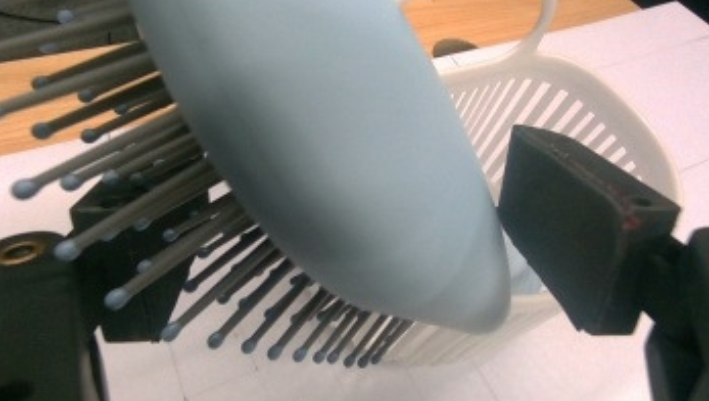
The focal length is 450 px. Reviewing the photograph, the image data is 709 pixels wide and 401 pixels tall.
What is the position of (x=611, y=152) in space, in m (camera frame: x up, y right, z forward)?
(0.021, 0.109, 0.193)

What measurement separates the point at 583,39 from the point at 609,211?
0.365m

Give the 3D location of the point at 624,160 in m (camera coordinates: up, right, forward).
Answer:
(0.017, 0.111, 0.187)

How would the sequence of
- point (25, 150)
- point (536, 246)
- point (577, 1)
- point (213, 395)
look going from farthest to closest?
1. point (577, 1)
2. point (25, 150)
3. point (213, 395)
4. point (536, 246)

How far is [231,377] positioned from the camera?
0.186 meters

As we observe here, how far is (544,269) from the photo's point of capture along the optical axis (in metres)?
0.098

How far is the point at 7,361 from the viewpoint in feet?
0.167

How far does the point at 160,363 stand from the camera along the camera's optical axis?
0.183 meters

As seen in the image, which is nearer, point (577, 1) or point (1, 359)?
point (1, 359)

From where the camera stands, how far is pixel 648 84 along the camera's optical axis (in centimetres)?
36.0

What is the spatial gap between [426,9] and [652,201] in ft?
1.191

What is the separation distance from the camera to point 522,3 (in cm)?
42.9

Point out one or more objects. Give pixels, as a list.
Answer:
- pale blue hairbrush (309, 113)

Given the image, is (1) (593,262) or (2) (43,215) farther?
(2) (43,215)

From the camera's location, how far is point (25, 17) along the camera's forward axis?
1196 millimetres

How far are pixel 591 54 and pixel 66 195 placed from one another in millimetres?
394

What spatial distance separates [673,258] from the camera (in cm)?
7.7

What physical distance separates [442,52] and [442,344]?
0.806ft
